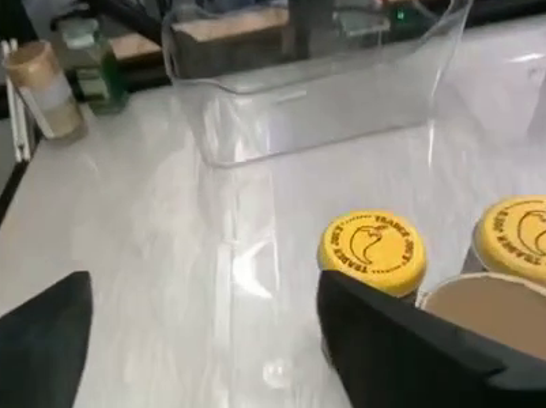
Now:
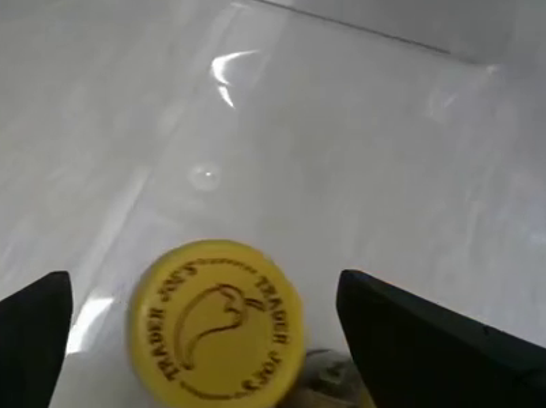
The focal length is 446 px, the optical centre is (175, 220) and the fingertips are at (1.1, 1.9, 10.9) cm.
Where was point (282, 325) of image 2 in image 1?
[401, 228]
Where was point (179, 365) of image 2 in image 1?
[364, 264]
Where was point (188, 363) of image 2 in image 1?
[368, 261]
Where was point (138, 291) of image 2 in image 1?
[321, 247]
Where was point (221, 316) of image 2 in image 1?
[369, 238]
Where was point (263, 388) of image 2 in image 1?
[413, 256]
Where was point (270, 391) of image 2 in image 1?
[416, 256]
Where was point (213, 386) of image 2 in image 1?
[388, 265]
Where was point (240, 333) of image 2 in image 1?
[384, 240]
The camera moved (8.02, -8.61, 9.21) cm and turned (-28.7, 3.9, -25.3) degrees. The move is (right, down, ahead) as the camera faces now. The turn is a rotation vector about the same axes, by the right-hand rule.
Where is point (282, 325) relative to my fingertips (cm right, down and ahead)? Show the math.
Same point in image 1: (401, 228)
Lens distortion: small
Without the rotation = (401, 228) rotated by (28.7, -3.9, 25.3) degrees = (402, 98)
Parallax in y = 98 - 325 = -227 px
Pixels from centre = 98 - 220 = -122 px
Depth = (focal length · move down - pixels from centre · move ahead) / parallax = (446 · (-8.61) - (-122) · 9.21) / (-227) = (-3840.06 - (-1123.62)) / (-227) = -2716.44 / (-227) = 12.0 cm
Right of the camera = (x - centre x) · depth / focal length = (282 - 175) · 12.0 / 446 = 2.9 cm
Down from the camera = (y - centre y) · depth / focal length = (325 - 220) · 12.0 / 446 = 2.8 cm
Offset = (right, down, depth) - fingertips = (2.9, 2.8, 12.0) - (1.1, 1.9, 10.9) = (1.8, 0.9, 1.1) cm
Between the fingers? maybe
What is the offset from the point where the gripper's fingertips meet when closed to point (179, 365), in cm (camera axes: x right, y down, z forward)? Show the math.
Same point in image 1: (364, 264)
Lens distortion: small
Without the rotation = (364, 264) rotated by (28.7, -3.9, 25.3) degrees = (348, 115)
Parallax in y = 115 - 365 = -250 px
Pixels from centre = 115 - 220 = -105 px
Depth = (focal length · move down - pixels from centre · move ahead) / parallax = (446 · (-8.61) - (-105) · 9.21) / (-250) = (-3840.06 - (-967.05)) / (-250) = -2873.01 / (-250) = 11.5 cm
Right of the camera = (x - centre x) · depth / focal length = (179 - 175) · 11.5 / 446 = 0.1 cm
Down from the camera = (y - centre y) · depth / focal length = (365 - 220) · 11.5 / 446 = 3.7 cm
Offset = (right, down, depth) - fingertips = (0.1, 3.7, 11.5) - (1.1, 1.9, 10.9) = (-1.0, 1.8, 0.6) cm
Between the fingers? no
